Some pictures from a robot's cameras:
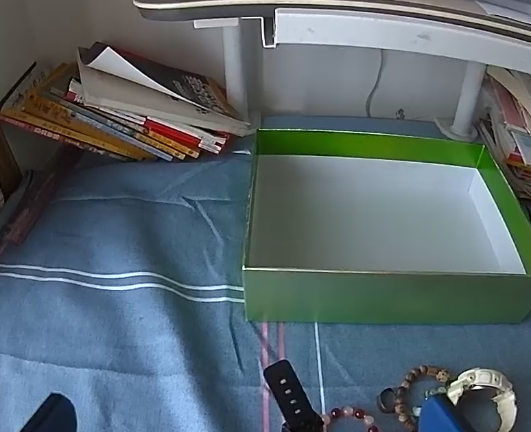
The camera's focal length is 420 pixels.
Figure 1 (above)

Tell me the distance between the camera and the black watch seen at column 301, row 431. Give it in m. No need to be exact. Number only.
0.23

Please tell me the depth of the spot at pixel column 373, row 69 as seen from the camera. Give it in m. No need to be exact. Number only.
0.63

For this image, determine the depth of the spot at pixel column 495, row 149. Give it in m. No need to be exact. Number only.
0.57

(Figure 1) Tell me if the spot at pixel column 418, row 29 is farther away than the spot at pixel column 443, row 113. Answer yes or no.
no

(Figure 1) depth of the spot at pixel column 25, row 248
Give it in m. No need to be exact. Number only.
0.44

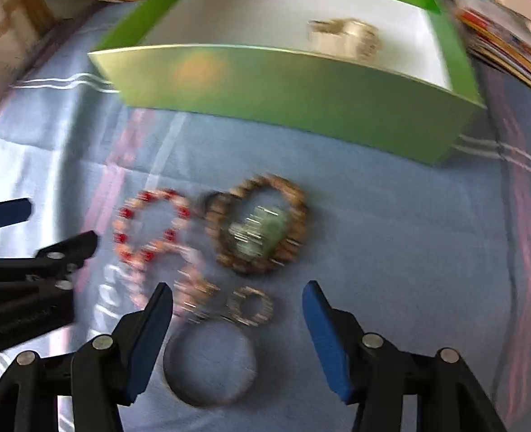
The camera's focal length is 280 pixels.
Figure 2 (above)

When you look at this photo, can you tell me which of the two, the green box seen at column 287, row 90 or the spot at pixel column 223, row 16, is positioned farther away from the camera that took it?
spot at pixel column 223, row 16

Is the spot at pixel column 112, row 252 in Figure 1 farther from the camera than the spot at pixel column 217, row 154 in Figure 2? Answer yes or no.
yes

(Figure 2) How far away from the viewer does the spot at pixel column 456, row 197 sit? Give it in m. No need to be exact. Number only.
0.17

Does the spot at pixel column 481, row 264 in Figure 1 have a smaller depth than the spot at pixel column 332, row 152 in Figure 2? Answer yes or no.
no

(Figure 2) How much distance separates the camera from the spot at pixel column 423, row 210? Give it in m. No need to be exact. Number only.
0.17

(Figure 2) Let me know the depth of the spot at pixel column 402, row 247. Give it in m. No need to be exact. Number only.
0.16

